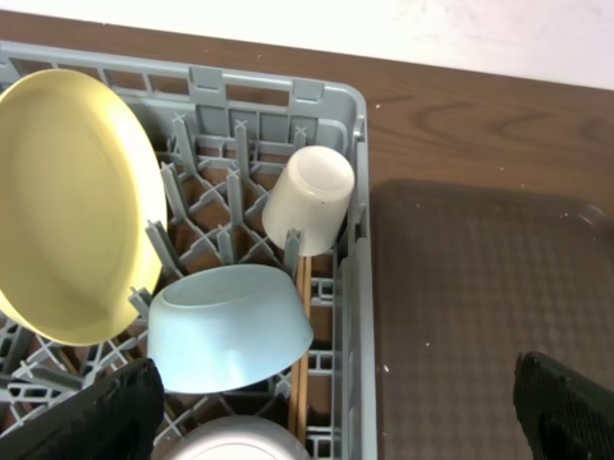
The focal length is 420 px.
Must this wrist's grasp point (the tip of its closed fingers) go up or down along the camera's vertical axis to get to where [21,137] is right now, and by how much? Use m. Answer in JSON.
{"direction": "up", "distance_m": 0.090}

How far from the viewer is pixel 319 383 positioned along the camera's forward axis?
35.4 centimetres

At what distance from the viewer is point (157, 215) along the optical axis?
37.7cm

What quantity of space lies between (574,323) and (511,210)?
0.457 ft

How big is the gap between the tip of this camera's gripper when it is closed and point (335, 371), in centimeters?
26.4

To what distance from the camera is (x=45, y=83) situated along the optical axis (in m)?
0.265

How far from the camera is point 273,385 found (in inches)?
13.57

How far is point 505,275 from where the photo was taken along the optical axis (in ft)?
1.396

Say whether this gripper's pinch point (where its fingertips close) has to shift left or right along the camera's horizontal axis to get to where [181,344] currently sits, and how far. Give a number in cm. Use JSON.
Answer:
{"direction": "left", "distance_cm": 8.2}

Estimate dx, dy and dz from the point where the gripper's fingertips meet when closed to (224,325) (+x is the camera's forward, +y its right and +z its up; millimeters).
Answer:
(161, -55, -24)

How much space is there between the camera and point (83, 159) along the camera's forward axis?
0.317 meters

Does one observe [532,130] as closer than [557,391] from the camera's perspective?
No

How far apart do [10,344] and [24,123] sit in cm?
19.3

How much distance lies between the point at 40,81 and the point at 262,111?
0.204m

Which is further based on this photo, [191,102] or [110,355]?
[191,102]

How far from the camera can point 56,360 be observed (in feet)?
1.126

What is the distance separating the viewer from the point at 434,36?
533 mm

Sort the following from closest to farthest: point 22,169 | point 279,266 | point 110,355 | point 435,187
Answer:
1. point 22,169
2. point 110,355
3. point 279,266
4. point 435,187

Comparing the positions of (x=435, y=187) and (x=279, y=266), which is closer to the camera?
(x=279, y=266)

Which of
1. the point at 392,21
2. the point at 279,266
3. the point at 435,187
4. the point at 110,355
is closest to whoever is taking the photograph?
the point at 110,355

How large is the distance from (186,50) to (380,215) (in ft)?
1.084

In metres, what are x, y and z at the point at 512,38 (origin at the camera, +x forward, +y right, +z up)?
(0.530, 0.272, 0.253)

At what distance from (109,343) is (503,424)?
34.5 centimetres

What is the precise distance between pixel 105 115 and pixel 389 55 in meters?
0.388

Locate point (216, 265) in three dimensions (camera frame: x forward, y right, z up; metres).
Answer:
(0.399, -0.084, -0.033)

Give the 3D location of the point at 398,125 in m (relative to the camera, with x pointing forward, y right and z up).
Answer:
(0.514, 0.115, 0.130)

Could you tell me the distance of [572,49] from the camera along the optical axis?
0.537 meters
